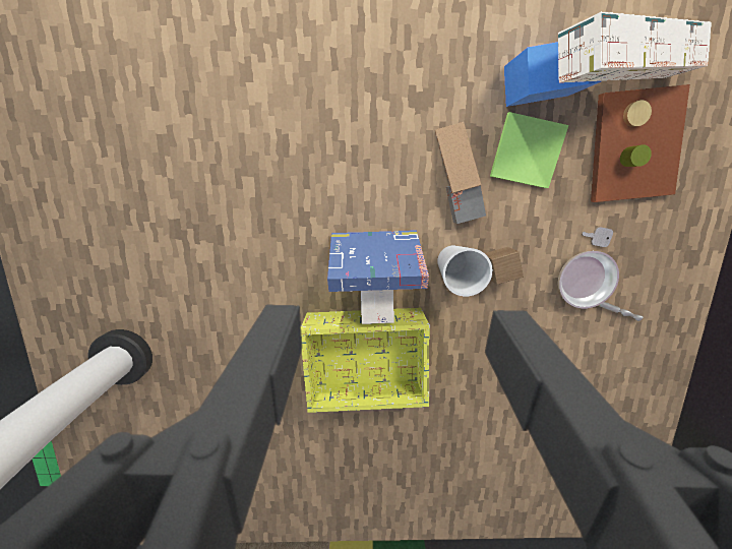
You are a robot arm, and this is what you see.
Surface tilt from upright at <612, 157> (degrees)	90
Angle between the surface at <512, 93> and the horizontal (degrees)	90
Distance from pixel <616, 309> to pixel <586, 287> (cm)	6
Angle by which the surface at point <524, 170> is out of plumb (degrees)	90
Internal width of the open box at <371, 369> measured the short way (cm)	12
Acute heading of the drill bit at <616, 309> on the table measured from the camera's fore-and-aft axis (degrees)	65
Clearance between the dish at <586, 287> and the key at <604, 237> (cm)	1
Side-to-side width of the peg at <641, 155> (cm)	3
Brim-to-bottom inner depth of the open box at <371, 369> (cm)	6
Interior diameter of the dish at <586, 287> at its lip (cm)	9
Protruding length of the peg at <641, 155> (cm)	2
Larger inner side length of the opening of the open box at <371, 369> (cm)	17
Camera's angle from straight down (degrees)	15
